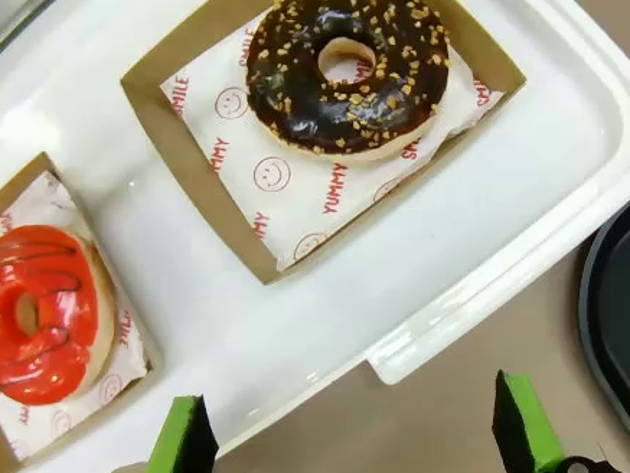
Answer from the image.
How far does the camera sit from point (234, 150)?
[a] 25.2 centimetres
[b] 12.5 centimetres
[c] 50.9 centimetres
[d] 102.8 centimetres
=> [a]
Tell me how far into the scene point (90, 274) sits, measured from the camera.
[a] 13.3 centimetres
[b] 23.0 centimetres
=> [b]
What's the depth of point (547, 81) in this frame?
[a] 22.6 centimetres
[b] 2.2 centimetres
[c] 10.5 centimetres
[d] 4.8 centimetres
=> [a]
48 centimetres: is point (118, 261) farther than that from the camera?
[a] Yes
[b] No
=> [b]
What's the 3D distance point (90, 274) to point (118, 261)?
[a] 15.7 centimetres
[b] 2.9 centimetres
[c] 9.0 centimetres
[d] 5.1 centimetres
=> [b]
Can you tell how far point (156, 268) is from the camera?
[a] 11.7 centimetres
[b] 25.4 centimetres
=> [b]
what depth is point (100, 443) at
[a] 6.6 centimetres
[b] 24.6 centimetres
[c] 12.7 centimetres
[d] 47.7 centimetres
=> [b]
